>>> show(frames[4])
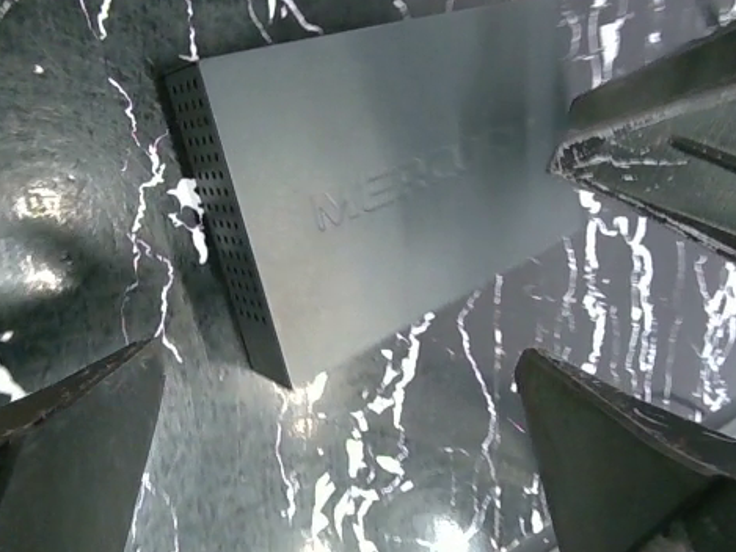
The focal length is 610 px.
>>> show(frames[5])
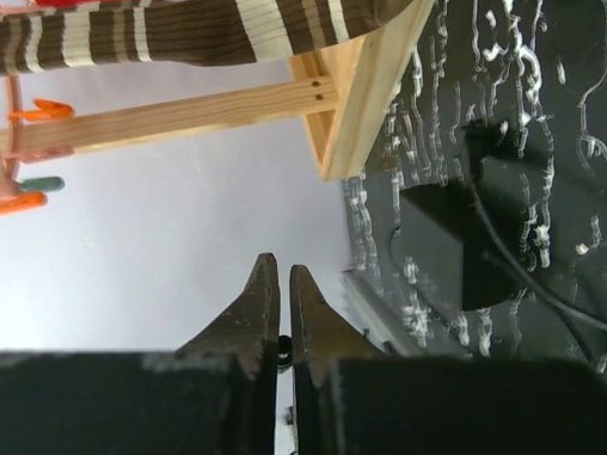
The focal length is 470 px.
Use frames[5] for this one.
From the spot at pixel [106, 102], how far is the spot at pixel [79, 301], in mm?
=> My estimate is 319 millimeters.
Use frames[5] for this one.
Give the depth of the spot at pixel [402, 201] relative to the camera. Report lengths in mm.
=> Close to 397 millimeters.
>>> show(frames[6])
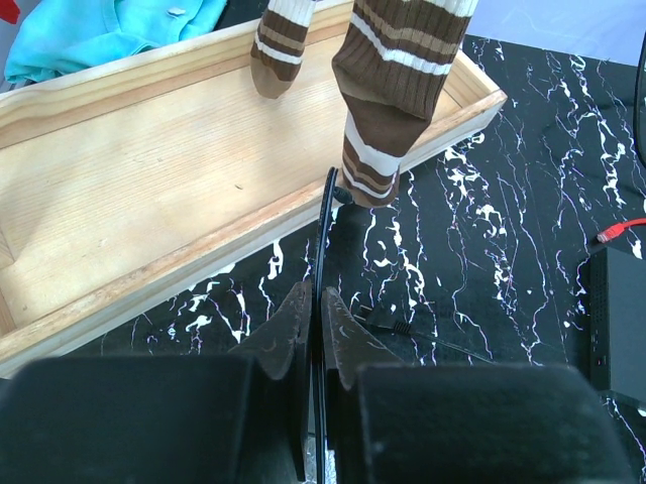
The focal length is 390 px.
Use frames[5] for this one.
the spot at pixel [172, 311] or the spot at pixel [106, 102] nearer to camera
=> The spot at pixel [106, 102] is closer.
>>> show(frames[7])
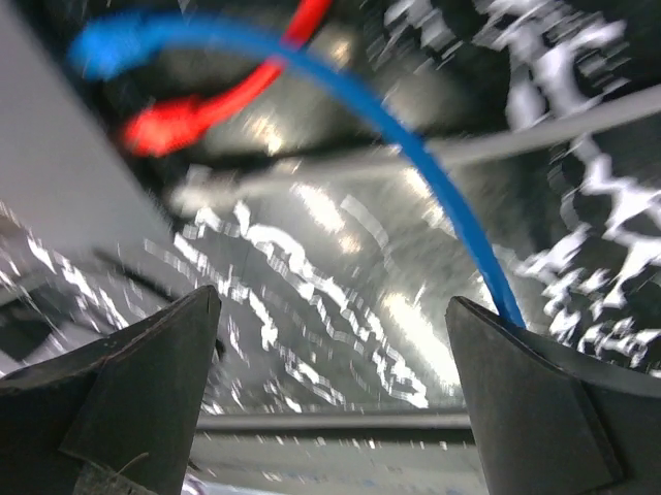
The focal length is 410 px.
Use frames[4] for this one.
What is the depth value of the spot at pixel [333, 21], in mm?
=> It's about 211 millimeters away.
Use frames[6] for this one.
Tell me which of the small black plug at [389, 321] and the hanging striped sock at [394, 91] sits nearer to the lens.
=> It's the hanging striped sock.
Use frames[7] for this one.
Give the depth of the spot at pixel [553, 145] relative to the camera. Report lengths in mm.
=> 116 millimeters from the camera.
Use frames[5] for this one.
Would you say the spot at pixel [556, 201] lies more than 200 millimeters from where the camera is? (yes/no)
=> Yes.
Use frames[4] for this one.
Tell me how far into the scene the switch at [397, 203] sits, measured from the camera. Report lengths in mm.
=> About 205 millimeters.
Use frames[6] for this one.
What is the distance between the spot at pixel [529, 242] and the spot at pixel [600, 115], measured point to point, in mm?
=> Roughly 273 millimeters in a straight line.
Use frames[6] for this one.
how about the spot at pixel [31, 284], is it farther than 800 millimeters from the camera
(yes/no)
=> No.
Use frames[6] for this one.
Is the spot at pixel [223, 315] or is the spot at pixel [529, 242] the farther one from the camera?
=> Farther: the spot at pixel [529, 242]
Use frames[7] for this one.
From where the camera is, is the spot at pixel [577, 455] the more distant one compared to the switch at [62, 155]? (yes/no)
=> No.
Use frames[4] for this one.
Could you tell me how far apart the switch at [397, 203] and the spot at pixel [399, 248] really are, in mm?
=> Roughly 15 millimeters.
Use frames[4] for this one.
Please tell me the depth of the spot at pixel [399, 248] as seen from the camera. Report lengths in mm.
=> Roughly 208 millimeters from the viewpoint.
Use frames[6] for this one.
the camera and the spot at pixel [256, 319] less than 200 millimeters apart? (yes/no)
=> No.
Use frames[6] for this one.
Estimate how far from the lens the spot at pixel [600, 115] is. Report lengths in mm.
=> It's roughly 561 millimeters from the lens.
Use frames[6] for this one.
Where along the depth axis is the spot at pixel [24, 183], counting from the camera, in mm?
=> The camera is 373 millimeters from the spot at pixel [24, 183].
